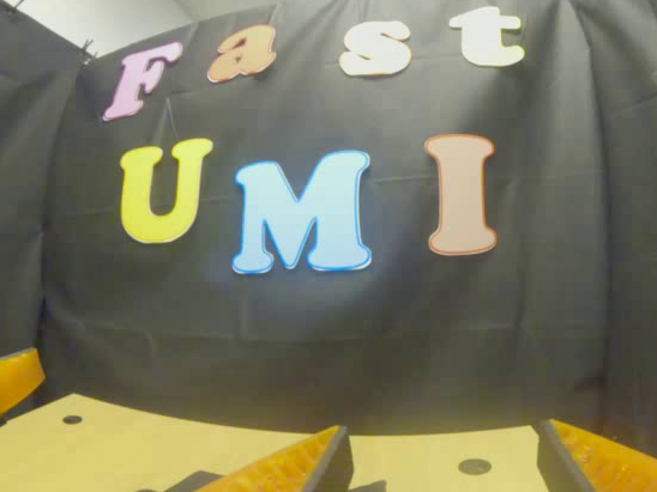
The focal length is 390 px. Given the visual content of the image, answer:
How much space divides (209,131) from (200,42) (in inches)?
19.08

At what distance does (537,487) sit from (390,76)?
1.044 meters

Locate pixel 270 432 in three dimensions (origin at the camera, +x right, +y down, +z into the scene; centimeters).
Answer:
(-14.3, 41.9, 69.6)

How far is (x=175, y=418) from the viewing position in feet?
2.801

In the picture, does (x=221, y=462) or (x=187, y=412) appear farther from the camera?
(x=187, y=412)

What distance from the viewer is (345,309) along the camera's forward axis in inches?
31.48

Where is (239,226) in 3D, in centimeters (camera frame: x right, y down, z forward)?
(-21.6, -5.2, 90.4)

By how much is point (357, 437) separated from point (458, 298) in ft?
1.282

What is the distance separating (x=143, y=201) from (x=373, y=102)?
701 millimetres

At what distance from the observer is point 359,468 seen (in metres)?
0.518

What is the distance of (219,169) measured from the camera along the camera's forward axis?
0.964m

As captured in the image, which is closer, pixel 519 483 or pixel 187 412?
pixel 519 483

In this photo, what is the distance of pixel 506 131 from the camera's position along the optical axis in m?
0.827

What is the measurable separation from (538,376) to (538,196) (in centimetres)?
47.5

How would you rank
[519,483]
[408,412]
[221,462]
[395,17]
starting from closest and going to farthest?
1. [519,483]
2. [221,462]
3. [408,412]
4. [395,17]

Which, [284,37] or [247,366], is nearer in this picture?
[247,366]

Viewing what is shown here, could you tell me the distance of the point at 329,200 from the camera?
0.850 m

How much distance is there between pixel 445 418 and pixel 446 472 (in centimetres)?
27.7

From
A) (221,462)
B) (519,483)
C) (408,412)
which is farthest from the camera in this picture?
(408,412)

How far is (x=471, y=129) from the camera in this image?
0.840m

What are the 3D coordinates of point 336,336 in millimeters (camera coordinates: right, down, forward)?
(11, 217, 795)

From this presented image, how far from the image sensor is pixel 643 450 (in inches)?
18.22

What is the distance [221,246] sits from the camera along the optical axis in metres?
0.907
